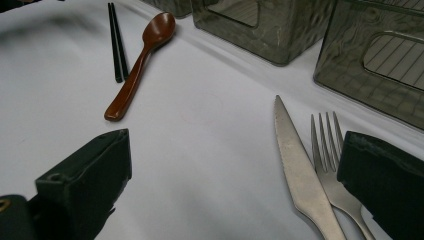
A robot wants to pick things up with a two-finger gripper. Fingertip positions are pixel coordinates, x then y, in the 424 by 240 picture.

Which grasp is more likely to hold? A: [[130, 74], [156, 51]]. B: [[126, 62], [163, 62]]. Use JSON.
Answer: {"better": "B", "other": "too_narrow"}

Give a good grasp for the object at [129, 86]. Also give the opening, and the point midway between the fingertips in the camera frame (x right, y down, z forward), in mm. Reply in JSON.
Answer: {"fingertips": [[131, 62], [157, 64]], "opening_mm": 33, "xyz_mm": [-77, -65, 248]}

